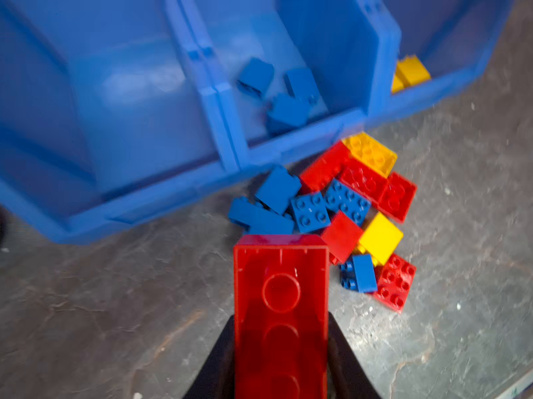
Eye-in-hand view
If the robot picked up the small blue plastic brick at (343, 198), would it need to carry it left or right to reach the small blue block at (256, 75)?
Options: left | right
left
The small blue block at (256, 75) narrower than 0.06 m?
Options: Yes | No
Yes
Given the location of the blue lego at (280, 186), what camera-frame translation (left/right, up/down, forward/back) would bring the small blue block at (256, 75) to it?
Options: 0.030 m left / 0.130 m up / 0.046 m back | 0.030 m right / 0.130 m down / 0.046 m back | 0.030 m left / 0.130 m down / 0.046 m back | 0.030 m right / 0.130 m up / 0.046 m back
0.030 m right / 0.130 m down / 0.046 m back
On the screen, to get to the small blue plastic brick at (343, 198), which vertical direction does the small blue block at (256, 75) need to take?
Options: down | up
down
